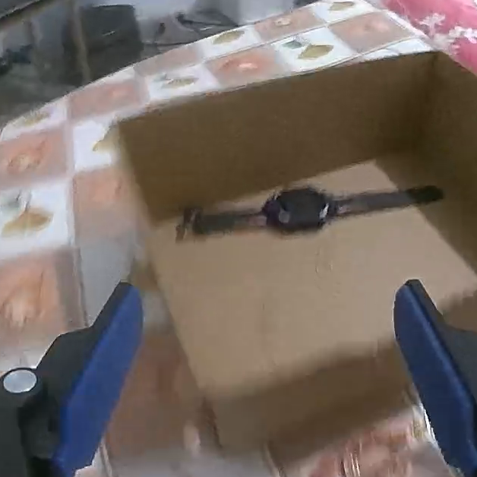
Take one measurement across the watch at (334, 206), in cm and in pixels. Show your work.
Real size ≈ 23.7 cm
Endpoints: (182, 219), (442, 197)
Apparent size = sqrt((442 - 182)^2 + (219 - 197)^2) = 261 px
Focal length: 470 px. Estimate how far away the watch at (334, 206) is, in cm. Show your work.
Distance from the camera = focal length * real size / apparent size = 470 * 23.7 / 261 = 42.7 cm
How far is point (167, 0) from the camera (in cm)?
188.6
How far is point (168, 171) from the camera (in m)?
0.368
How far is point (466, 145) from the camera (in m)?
0.408
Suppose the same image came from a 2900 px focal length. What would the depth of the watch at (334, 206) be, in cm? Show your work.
Distance from the camera = focal length * real size / apparent size = 2900 * 23.7 / 261 = 263.3 cm
